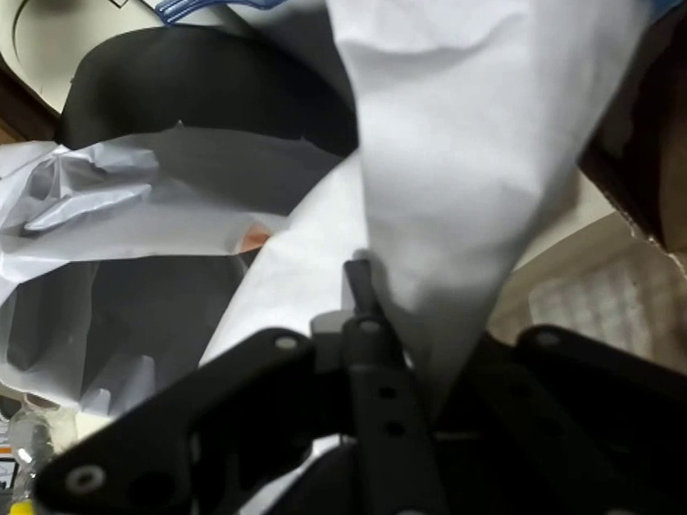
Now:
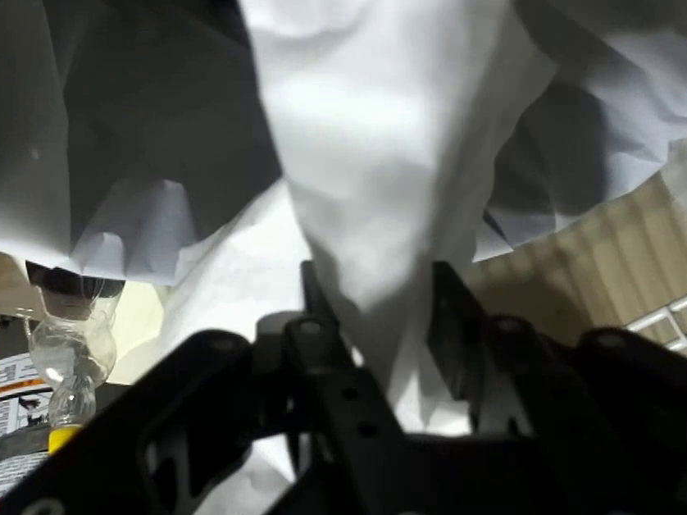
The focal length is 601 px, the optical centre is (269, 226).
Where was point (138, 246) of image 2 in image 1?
[120, 396]
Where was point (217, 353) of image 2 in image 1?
on the gripper
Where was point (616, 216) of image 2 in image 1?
hidden
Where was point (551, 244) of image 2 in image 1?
hidden
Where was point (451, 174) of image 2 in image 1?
moved
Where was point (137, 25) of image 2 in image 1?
hidden
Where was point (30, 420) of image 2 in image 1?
out of view
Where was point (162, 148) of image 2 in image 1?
[145, 330]
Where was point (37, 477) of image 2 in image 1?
on the gripper
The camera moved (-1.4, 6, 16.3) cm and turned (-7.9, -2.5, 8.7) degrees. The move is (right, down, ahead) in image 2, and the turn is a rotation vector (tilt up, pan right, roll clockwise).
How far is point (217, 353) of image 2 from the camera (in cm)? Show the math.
Same point in image 1: it moves with the camera, so can't triangulate
Depth ~ 11.5 cm
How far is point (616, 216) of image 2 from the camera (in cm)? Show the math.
Same point in image 1: hidden, so can't triangulate
Depth ~ 67.9 cm
